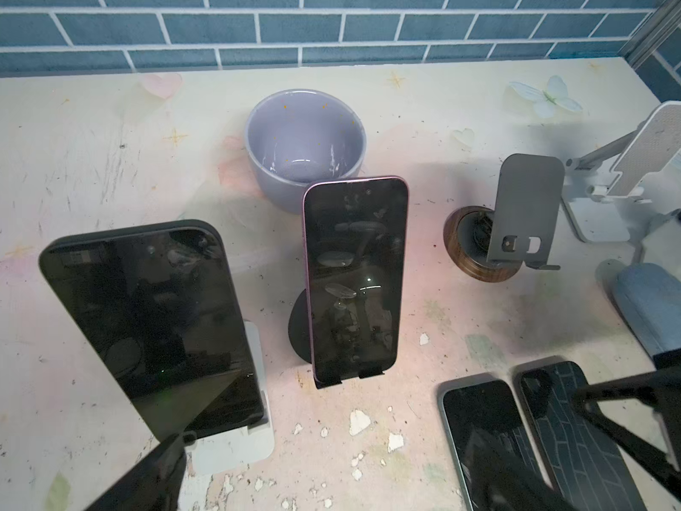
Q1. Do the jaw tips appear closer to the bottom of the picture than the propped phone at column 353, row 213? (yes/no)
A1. yes

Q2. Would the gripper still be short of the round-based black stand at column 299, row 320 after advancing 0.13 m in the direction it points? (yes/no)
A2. yes

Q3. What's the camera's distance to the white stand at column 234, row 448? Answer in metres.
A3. around 0.235 m

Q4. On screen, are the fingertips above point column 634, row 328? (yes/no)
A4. no

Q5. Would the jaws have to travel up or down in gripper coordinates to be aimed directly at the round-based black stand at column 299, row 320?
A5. down

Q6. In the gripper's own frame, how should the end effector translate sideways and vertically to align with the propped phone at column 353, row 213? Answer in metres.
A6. right: 0.021 m and up: 0.040 m

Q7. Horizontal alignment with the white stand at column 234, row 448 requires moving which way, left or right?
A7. left

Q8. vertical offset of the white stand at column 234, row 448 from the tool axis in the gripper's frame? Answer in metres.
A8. down: 0.133 m

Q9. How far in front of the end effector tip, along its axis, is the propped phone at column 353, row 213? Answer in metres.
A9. around 0.118 m

